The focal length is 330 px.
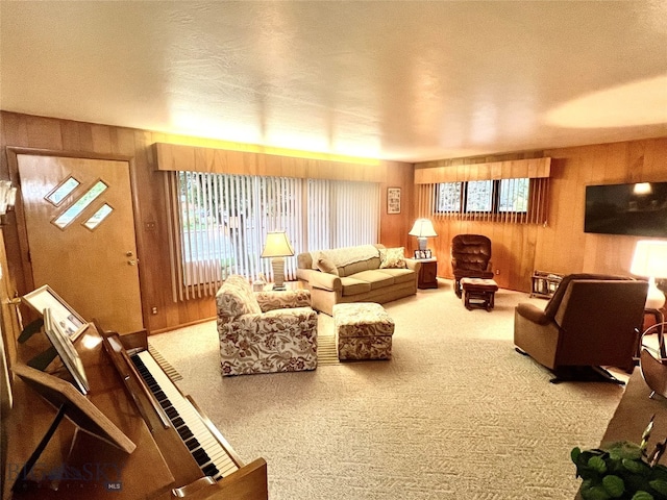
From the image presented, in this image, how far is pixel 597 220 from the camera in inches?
180

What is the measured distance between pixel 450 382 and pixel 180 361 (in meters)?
2.56

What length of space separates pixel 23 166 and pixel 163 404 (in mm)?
2997

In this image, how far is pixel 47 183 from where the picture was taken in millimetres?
3141

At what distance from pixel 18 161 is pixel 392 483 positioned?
396cm

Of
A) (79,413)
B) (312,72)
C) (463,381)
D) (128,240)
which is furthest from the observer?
(128,240)

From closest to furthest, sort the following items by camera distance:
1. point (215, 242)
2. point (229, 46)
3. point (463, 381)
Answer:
1. point (229, 46)
2. point (463, 381)
3. point (215, 242)

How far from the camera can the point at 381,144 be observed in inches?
183

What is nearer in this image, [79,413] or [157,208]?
[79,413]

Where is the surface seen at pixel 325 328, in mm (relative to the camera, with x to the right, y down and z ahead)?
(-98, 986, 4121)

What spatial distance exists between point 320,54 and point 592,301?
9.04 ft

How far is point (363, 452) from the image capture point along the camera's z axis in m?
2.06

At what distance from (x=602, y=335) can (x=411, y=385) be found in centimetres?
165

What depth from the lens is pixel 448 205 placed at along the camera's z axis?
657 cm

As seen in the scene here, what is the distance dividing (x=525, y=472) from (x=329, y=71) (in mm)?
2650

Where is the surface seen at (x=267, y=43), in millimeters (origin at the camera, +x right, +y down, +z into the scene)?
(-336, -1052, 1672)

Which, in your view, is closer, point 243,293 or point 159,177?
point 243,293

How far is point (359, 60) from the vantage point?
1.89 metres

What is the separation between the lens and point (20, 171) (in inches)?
117

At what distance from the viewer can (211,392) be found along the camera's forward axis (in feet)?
8.97

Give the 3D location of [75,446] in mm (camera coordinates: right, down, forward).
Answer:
(-708, 539, 903)

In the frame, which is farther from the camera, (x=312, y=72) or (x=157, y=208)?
(x=157, y=208)

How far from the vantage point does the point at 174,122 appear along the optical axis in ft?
11.0
